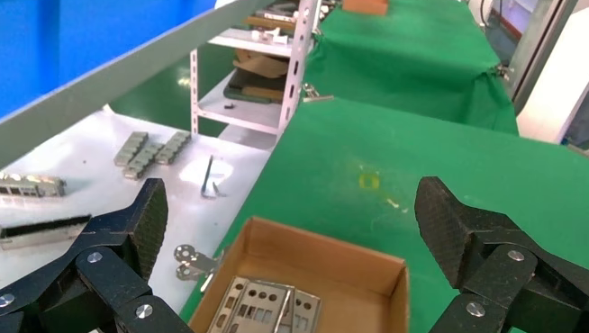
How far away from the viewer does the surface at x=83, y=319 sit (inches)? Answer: 3.9 inches.
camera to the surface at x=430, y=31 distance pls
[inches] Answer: 58.8 inches.
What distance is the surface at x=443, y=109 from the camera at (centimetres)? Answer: 132.9 centimetres.
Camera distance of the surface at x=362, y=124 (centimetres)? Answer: 79.1 centimetres.
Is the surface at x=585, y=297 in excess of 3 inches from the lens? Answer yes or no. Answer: Yes.
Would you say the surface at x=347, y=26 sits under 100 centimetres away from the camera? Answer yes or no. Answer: No.
